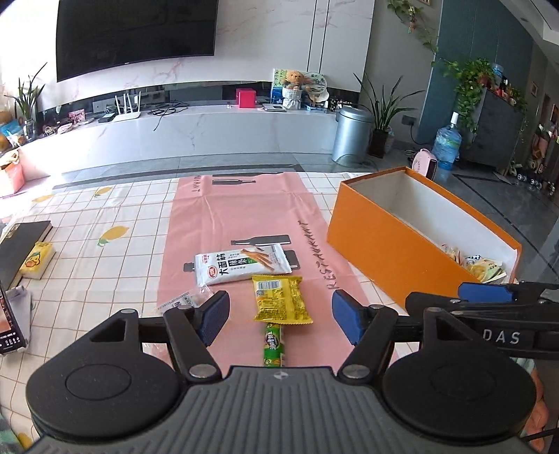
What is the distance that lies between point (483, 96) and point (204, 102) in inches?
105.02

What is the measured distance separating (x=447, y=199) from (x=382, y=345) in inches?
19.06

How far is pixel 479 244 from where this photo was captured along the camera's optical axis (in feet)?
1.312

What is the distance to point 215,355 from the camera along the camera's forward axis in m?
0.274

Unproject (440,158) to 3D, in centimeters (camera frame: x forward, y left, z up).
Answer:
(214.6, -157.1, 73.5)

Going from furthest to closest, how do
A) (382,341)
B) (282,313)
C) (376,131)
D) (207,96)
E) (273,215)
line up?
(376,131) → (207,96) → (273,215) → (282,313) → (382,341)

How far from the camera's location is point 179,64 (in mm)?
1459

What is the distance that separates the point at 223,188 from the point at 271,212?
0.443 ft

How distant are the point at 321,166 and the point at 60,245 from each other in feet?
5.304

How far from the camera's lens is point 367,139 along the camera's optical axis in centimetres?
169.8

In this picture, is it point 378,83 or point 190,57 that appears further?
point 378,83

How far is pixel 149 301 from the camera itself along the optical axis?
0.318 meters

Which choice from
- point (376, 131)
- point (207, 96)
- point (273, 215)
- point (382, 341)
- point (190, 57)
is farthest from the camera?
point (376, 131)

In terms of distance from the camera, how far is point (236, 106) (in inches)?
68.49

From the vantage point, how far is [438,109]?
2.117 m

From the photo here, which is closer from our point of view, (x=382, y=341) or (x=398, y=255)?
(x=382, y=341)

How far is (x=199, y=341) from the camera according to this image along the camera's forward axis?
0.075m

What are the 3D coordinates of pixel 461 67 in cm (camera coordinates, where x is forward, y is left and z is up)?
(170.8, -177.8, 163.5)

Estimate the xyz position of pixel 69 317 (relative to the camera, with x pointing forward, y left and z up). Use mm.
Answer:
(266, 303, -121)

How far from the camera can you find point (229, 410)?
0.046 metres

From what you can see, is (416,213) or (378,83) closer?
(416,213)

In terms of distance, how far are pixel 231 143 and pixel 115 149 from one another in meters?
0.840

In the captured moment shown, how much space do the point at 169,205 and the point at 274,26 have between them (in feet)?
5.643
